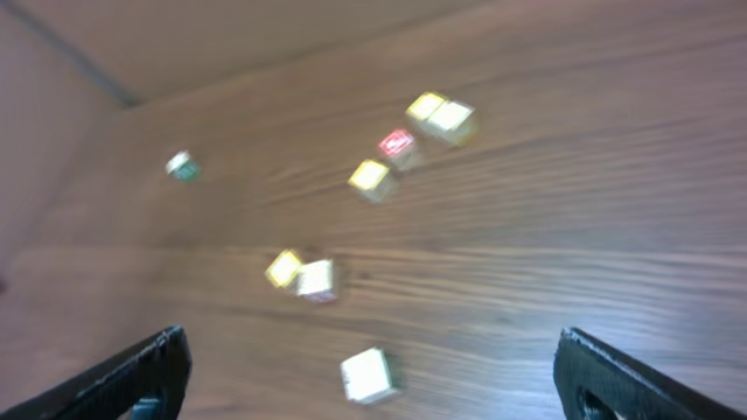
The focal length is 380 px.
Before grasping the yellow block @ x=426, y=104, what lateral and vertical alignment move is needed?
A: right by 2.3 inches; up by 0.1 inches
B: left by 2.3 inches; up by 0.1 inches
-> A
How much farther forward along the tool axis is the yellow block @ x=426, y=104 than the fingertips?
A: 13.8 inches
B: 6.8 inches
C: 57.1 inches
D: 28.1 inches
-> A
